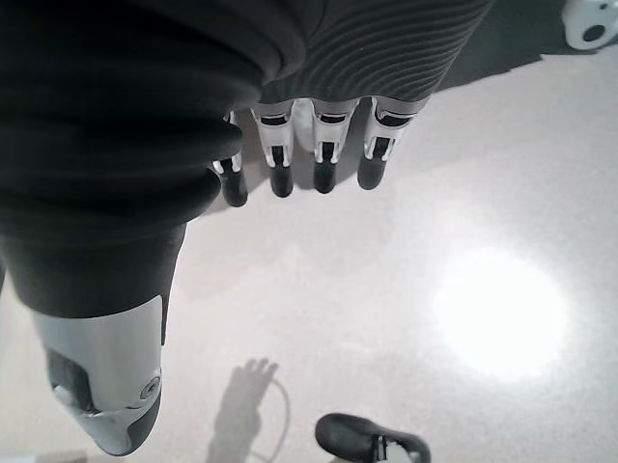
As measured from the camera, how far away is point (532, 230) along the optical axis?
1.711ft

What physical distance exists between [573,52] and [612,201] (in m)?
0.340

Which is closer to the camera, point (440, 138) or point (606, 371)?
point (606, 371)

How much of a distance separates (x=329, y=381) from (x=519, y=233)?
432 millimetres

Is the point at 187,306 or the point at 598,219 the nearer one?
the point at 598,219

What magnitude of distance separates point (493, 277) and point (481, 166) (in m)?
0.220

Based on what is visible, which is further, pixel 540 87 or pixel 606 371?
pixel 540 87

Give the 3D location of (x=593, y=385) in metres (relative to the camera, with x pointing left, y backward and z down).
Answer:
(-0.428, -0.432, 0.224)

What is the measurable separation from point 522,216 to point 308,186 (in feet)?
1.384

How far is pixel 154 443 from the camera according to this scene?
59.9cm

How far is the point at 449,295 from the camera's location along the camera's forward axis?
0.528m

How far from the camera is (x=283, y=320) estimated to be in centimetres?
60.7

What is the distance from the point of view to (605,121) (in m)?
0.543

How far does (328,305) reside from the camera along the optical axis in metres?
0.590

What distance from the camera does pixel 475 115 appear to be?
0.621 metres

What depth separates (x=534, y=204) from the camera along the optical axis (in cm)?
53.4

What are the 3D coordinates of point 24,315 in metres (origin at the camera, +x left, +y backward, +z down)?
(0.750, -0.790, 0.220)

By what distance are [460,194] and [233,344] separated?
1.809 feet

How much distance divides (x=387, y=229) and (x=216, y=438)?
0.525m

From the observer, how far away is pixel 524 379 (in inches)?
18.08

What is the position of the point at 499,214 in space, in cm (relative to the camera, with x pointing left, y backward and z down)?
(-36.0, -54.6, -3.6)
